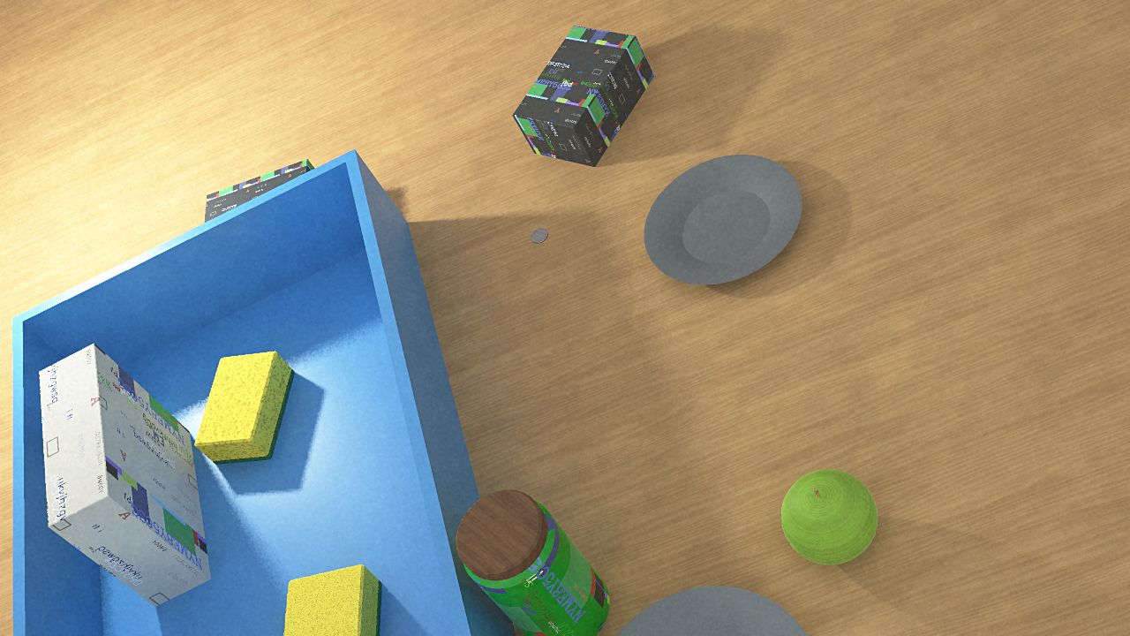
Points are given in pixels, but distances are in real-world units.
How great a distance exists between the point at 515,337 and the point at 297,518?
266 mm

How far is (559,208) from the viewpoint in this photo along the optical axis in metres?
1.517

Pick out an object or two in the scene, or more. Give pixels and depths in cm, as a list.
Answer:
- jar [531,567]: 112.3 cm
- sponge [245,408]: 145.9 cm

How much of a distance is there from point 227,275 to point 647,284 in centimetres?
45.4

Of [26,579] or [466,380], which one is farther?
[466,380]

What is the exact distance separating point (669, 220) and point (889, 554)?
0.417m

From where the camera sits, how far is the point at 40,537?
4.537 ft

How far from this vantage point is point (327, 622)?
4.192ft

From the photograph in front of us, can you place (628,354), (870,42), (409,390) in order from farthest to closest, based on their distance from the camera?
(870,42) > (628,354) > (409,390)

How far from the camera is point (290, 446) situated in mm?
1462

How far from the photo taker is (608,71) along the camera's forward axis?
1.515 metres

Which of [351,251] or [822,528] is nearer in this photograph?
[822,528]

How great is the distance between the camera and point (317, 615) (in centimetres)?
128.6

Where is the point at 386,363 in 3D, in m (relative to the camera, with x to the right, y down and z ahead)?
(-0.176, 0.045, 1.478)

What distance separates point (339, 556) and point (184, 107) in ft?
2.433

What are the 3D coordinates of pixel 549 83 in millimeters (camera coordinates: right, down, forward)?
(-16, -240, 1538)

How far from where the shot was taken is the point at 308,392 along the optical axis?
58.85 inches

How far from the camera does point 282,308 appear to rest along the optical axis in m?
1.579
